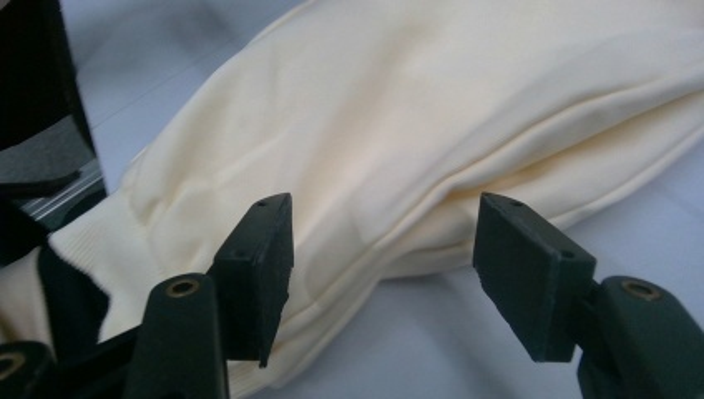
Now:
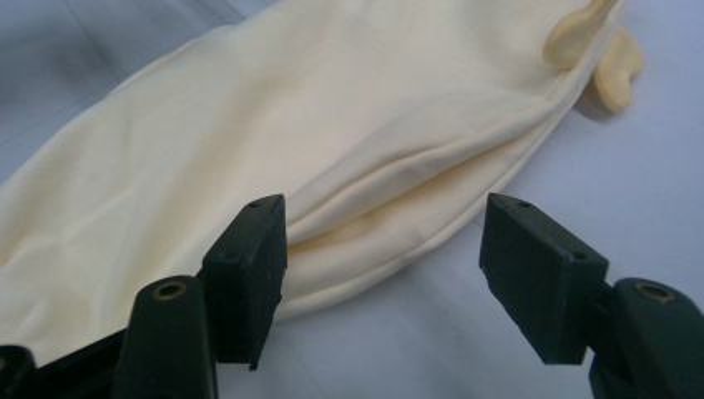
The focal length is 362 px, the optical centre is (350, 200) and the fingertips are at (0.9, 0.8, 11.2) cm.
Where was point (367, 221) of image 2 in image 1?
[530, 175]
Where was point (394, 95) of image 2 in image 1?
[547, 41]
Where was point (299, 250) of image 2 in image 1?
[461, 197]
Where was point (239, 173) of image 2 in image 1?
[385, 124]
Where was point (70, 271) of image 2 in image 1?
[224, 216]
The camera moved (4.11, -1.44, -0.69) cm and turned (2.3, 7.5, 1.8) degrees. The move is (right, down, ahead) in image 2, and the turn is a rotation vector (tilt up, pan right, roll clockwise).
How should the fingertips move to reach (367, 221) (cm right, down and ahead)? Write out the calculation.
Match in image 1: (530, 175)
Lens distortion: small
With the camera's turn undone = (530, 175) rotated by (-2.3, -7.5, -1.8) degrees = (473, 186)
Disparity in x = 473 - 367 = 106 px
Pixels from centre = 473 - 350 = 123 px
Depth = (focal length × move right - pixels from centre × move ahead) / disparity = (362 × 4.11 - 123 × (-0.69)) / 106 = (1487.82 - (-84.87)) / 106 = 1572.69 / 106 = 14.8 cm
Right of the camera = (x - centre x) × depth / focal length = (367 - 350) × 14.8 / 362 = 0.7 cm
Down from the camera = (y - centre y) × depth / focal length = (221 - 200) × 14.8 / 362 = 0.9 cm
From the fingertips = (right, down, depth) - fingertips = (0.7, 0.9, 14.8) - (0.9, 0.8, 11.2) = (-0.2, 0.1, 3.6) cm
If I closed now, would that point be between the fingertips? no
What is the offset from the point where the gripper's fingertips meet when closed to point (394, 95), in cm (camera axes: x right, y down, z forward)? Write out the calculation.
Match in image 1: (547, 41)
Lens distortion: small
With the camera's turn undone = (547, 41) rotated by (-2.3, -7.5, -1.8) degrees = (482, 62)
Disparity in x = 482 - 394 = 88 px
Pixels from centre = 482 - 350 = 132 px
Depth = (focal length × move right - pixels from centre × move ahead) / disparity = (362 × 4.11 - 132 × (-0.69)) / 88 = (1487.82 - (-91.08)) / 88 = 1578.9 / 88 = 17.9 cm
Right of the camera = (x - centre x) × depth / focal length = (394 - 350) × 17.9 / 362 = 2.2 cm
Down from the camera = (y - centre y) × depth / focal length = (95 - 200) × 17.9 / 362 = -5.2 cm
From the fingertips = (right, down, depth) - fingertips = (2.2, -5.2, 17.9) - (0.9, 0.8, 11.2) = (1.3, -6.0, 6.7) cm
If I closed now, would that point be between the fingertips? no
